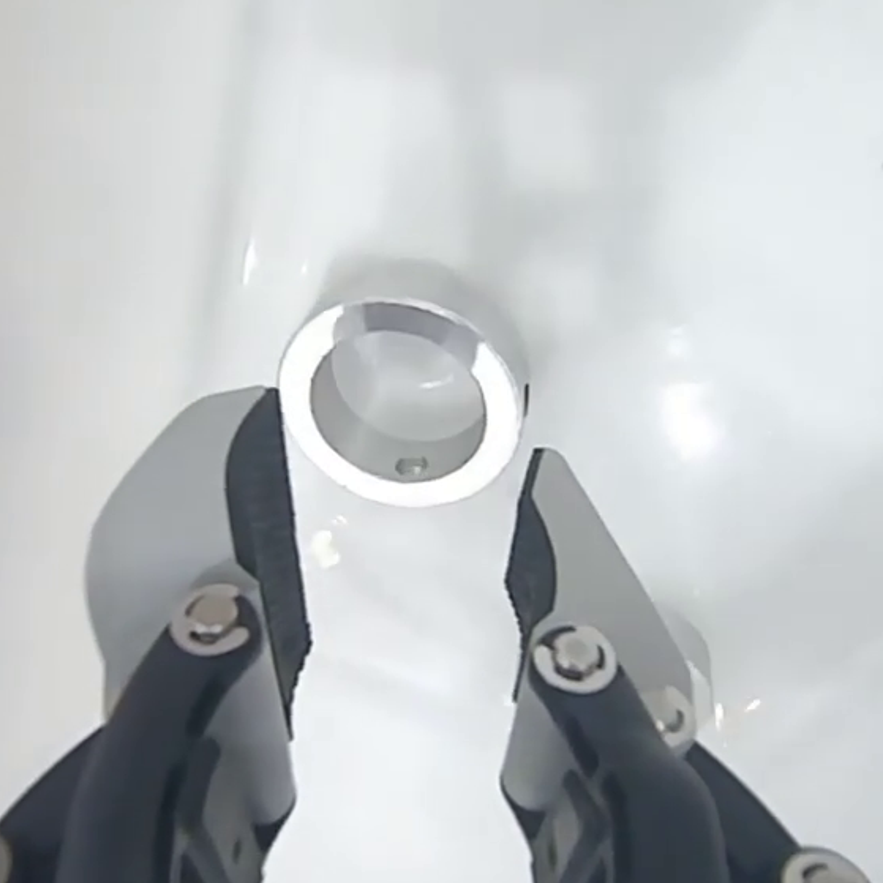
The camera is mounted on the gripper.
Is the metal flanged bushing near (402, 384) small enough across to fit a 4 cm opening?
Answer:
No
Range to the metal flanged bushing near (402, 384)? Reply in plain English.
Answer:
Looks like 16.5 cm.
